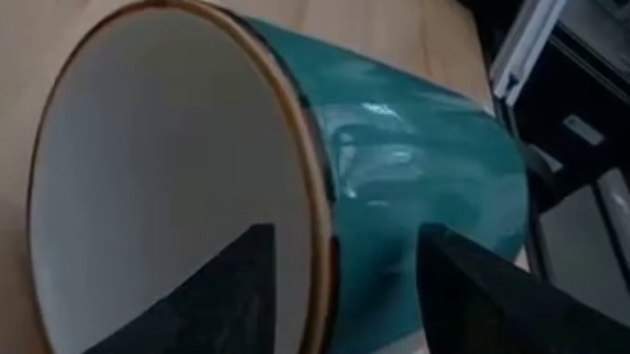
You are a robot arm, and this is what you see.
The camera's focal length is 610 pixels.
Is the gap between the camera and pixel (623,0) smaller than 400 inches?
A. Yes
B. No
A. Yes

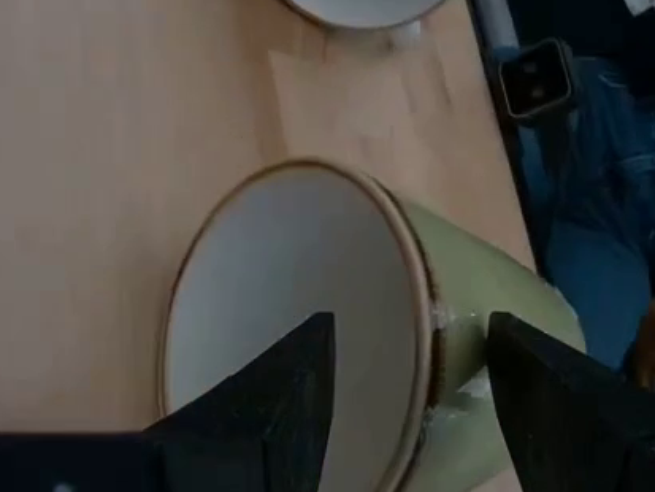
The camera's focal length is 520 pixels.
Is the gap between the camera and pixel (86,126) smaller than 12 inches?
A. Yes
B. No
A. Yes

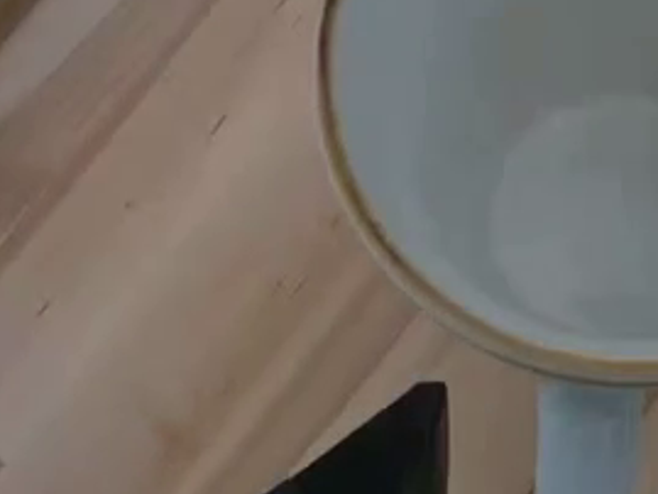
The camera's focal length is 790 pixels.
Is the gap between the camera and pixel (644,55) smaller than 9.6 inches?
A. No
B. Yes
B. Yes

